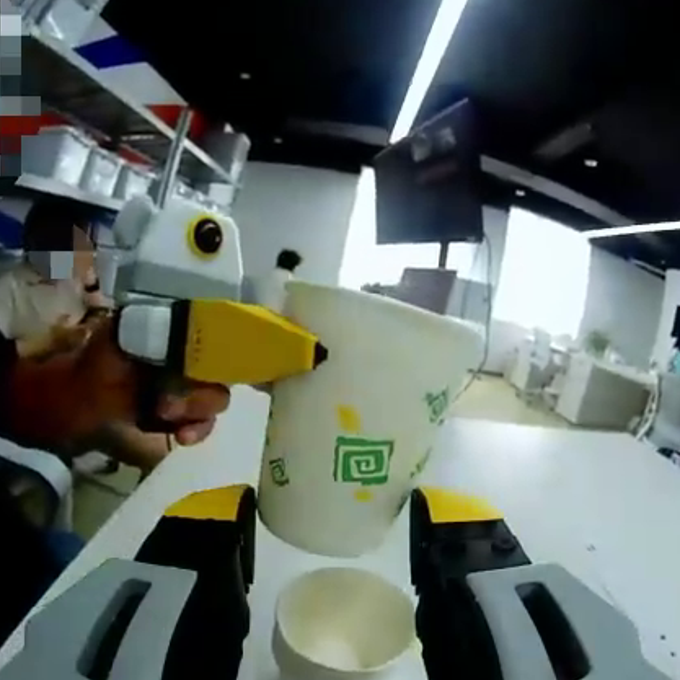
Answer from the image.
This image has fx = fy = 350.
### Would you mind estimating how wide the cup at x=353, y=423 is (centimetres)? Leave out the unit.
5.3

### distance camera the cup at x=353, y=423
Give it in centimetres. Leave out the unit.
9.6

